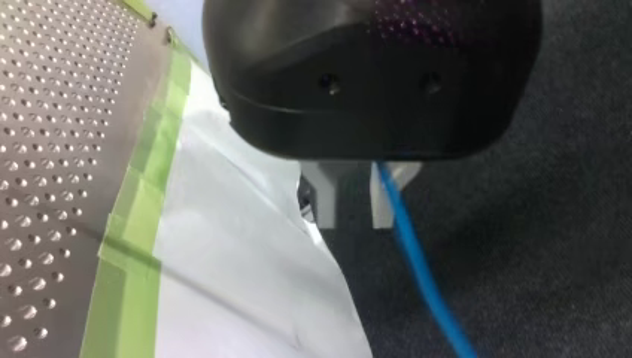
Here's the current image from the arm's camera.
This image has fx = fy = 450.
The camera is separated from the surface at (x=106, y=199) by 357 millimetres.
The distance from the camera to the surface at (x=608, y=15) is 602 millimetres.
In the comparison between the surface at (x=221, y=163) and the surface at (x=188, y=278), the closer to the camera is the surface at (x=188, y=278).
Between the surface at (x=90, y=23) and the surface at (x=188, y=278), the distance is 320 millimetres.
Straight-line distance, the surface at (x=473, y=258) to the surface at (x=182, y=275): 387 millimetres.
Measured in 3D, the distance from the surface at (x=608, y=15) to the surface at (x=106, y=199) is 649 millimetres.
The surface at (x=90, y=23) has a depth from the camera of 502 millimetres.
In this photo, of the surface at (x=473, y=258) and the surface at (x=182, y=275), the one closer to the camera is the surface at (x=182, y=275).
